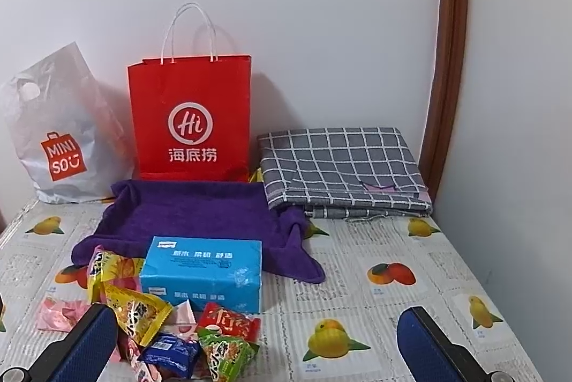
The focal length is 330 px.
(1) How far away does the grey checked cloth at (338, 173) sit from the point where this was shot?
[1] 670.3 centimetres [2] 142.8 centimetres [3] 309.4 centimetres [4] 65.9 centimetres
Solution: [4] 65.9 centimetres
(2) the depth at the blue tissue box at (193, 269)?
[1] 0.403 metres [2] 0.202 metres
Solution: [1] 0.403 metres
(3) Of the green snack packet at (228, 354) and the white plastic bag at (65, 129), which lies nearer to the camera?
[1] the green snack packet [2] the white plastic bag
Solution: [1] the green snack packet
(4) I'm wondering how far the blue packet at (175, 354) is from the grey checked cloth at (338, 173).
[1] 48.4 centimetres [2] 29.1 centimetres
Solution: [1] 48.4 centimetres
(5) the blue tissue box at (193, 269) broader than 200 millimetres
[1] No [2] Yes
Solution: [1] No
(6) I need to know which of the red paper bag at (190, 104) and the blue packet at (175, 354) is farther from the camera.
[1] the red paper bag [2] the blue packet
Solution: [1] the red paper bag
